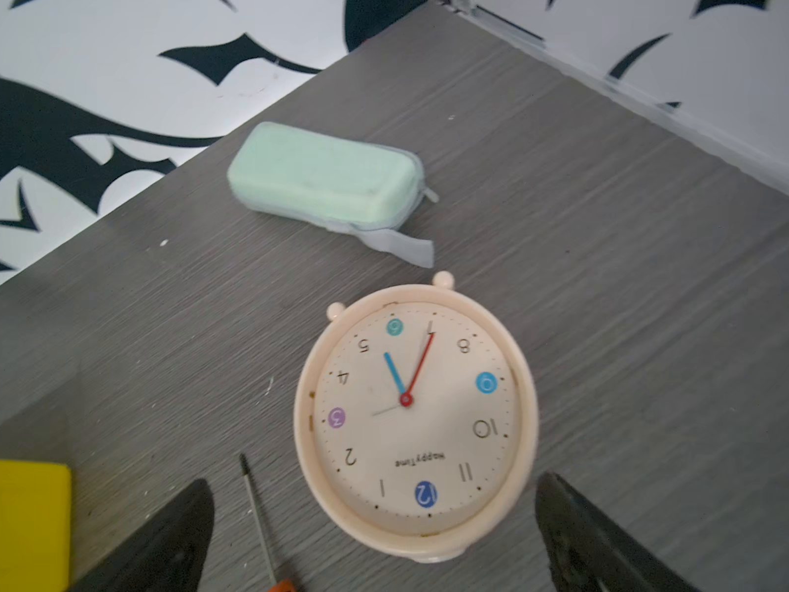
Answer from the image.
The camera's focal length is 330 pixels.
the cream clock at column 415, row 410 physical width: 12 cm
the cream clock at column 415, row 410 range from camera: 18 cm
